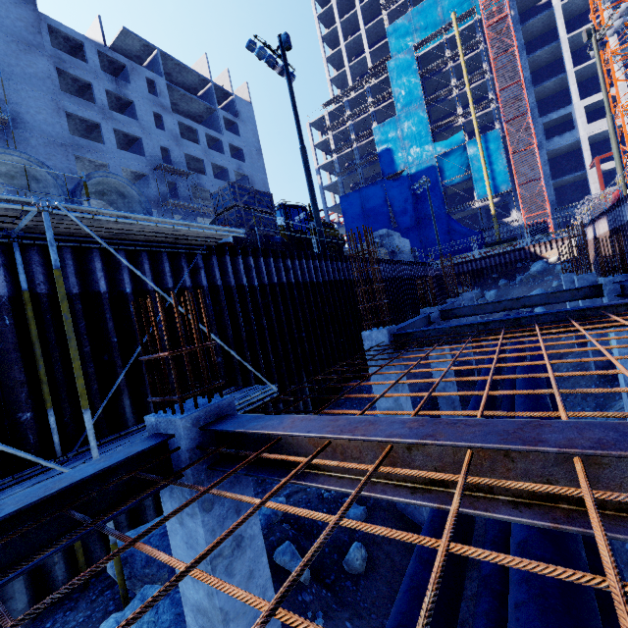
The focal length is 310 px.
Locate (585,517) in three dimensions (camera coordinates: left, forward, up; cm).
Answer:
(-123, 143, -93)

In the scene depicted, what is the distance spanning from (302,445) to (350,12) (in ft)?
248

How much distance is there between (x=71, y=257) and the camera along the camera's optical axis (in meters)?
6.07

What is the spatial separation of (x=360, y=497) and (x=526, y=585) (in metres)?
4.92

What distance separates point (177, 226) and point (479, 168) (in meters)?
47.1

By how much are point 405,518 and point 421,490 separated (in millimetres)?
6428

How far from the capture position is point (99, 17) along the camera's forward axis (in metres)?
36.6

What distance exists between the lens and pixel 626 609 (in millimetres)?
806

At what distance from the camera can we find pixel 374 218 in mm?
50750

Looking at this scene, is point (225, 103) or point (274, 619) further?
point (225, 103)

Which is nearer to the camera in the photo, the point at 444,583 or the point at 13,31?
the point at 444,583

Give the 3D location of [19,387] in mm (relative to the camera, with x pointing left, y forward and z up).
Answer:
(4849, 5164, -1202)

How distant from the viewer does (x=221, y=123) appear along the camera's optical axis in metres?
44.3

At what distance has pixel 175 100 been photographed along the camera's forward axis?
41.0 m

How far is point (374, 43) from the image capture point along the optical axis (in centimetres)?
5722

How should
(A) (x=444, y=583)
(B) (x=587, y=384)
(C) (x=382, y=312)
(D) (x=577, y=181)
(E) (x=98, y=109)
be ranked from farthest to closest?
(D) (x=577, y=181)
(E) (x=98, y=109)
(B) (x=587, y=384)
(C) (x=382, y=312)
(A) (x=444, y=583)

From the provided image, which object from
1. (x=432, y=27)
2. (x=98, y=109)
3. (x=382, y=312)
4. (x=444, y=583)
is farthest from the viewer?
(x=432, y=27)

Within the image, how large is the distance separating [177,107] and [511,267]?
47333mm

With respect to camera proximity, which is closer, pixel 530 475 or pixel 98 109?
pixel 530 475

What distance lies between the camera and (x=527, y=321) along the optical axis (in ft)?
18.7

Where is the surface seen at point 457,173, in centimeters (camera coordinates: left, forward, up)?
(-2014, 4400, 1973)

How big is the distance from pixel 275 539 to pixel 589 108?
56.7 meters

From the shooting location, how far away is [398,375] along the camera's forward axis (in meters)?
7.01
